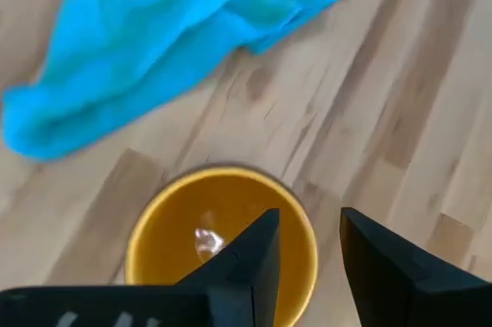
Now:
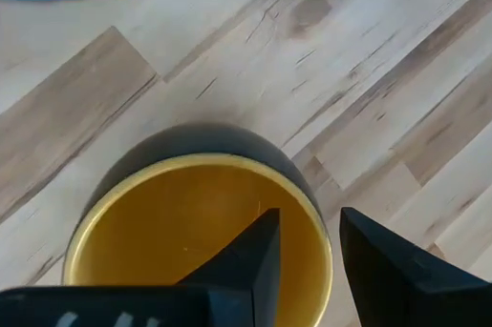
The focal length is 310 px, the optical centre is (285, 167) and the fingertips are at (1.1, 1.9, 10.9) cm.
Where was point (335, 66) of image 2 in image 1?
[294, 109]
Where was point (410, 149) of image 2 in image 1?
[381, 144]
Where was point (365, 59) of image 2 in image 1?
[314, 94]
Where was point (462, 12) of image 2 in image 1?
[371, 36]
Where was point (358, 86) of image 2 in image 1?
[317, 116]
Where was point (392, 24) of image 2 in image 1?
[322, 63]
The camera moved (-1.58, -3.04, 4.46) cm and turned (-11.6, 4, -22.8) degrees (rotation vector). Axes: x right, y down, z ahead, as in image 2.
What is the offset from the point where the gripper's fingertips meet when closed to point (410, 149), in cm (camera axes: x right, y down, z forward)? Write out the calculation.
Match in image 1: (381, 144)
Lens distortion: small
Corrected for the turn = (381, 144) rotated by (11.6, -4, 22.8) degrees = (374, 117)
Parallax in x = 374 - 410 = -36 px
Pixels from centre = 374 - 285 = 89 px
Depth = (focal length * move right - pixels from centre * move ahead) / parallax = (310 * (-1.58) - 89 * 4.46) / (-36) = (-489.8 - 396.94) / (-36) = -886.74 / (-36) = 24.6 cm
Right of the camera = (x - centre x) * depth / focal length = (410 - 285) * 24.6 / 310 = 9.9 cm
Down from the camera = (y - centre y) * depth / focal length = (149 - 167) * 24.6 / 310 = -1.4 cm
Offset = (right, down, depth) - fingertips = (9.9, -1.4, 24.6) - (1.1, 1.9, 10.9) = (8.8, -3.3, 13.7) cm
Would the fingertips close on that exact spot? no
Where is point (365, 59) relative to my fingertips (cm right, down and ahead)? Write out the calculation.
Match in image 1: (314, 94)
Lens distortion: small
Corrected for the turn = (314, 94) rotated by (11.6, -4, 22.8) degrees = (334, 40)
Parallax in x = 334 - 365 = -31 px
Pixels from centre = 334 - 285 = 49 px
Depth = (focal length * move right - pixels from centre * move ahead) / parallax = (310 * (-1.58) - 49 * 4.46) / (-31) = (-489.8 - 218.54) / (-31) = -708.34 / (-31) = 22.8 cm
Right of the camera = (x - centre x) * depth / focal length = (365 - 285) * 22.8 / 310 = 5.9 cm
Down from the camera = (y - centre y) * depth / focal length = (59 - 167) * 22.8 / 310 = -7.9 cm
Offset = (right, down, depth) - fingertips = (5.9, -7.9, 22.8) - (1.1, 1.9, 10.9) = (4.8, -9.8, 11.9) cm
Would the fingertips close on that exact spot? no
